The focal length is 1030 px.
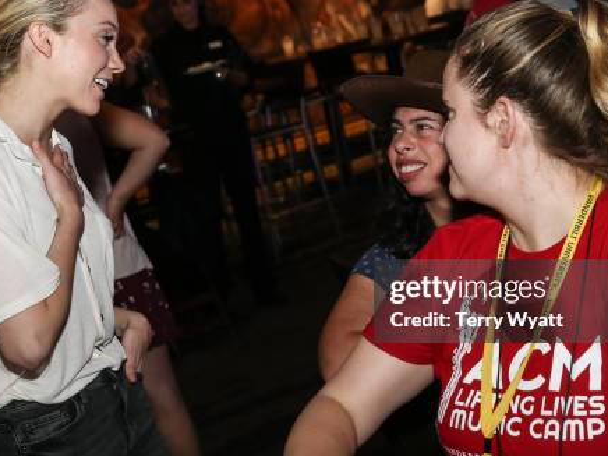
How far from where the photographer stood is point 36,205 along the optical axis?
176cm

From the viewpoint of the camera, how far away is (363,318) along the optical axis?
2.30 meters

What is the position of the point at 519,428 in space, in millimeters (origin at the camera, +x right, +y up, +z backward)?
(317, -295, -1519)

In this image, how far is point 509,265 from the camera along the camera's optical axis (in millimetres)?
1655

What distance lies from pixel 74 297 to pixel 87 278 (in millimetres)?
55

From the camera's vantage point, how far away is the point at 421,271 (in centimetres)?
181

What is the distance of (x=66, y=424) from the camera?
1.79 m

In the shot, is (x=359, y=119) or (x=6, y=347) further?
(x=359, y=119)

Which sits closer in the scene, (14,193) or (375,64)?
(14,193)

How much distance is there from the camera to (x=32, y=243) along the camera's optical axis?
1731 millimetres

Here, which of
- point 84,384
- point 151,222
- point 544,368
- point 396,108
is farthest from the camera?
point 151,222

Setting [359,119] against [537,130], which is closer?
[537,130]

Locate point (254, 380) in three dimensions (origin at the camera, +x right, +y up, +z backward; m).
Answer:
(-0.22, -0.69, -4.67)

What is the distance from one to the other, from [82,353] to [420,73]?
3.38ft

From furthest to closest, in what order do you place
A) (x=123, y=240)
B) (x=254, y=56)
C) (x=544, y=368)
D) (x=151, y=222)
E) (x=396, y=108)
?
(x=254, y=56)
(x=151, y=222)
(x=123, y=240)
(x=396, y=108)
(x=544, y=368)

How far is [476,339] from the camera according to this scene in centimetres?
164

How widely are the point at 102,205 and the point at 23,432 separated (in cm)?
136

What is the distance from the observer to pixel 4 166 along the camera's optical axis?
67.3 inches

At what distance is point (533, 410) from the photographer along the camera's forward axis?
1.51m

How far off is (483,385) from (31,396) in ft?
2.52

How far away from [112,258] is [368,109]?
2.52 feet

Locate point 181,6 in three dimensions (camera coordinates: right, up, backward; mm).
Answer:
(-664, 1207, -5565)

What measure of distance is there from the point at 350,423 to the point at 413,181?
0.83 meters
